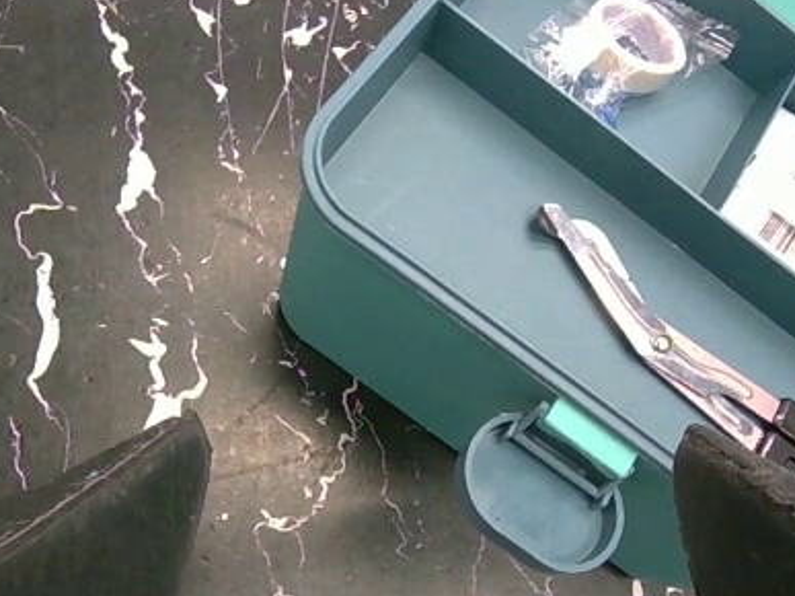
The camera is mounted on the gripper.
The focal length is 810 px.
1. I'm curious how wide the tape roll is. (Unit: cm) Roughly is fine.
About 3 cm.
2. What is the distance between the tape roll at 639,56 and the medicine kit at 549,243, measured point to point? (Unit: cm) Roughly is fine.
About 7 cm.
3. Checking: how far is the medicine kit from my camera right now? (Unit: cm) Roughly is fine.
About 24 cm.
